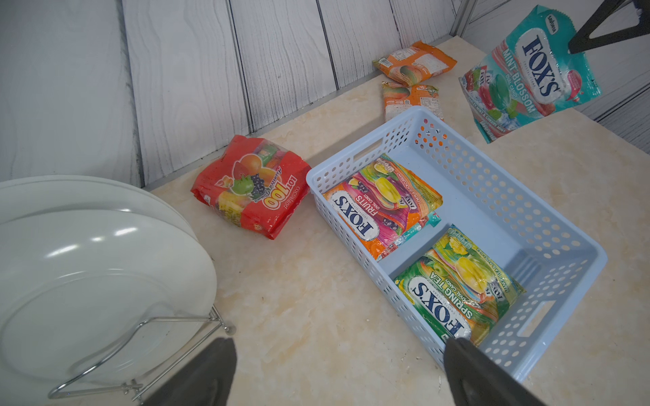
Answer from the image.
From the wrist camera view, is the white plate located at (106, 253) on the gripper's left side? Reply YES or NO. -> YES.
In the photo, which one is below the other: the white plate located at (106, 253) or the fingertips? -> The fingertips.
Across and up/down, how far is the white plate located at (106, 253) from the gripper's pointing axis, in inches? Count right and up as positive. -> (-7.2, -0.9)
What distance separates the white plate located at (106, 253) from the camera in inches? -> 7.2
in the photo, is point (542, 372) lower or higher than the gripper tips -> Lower.
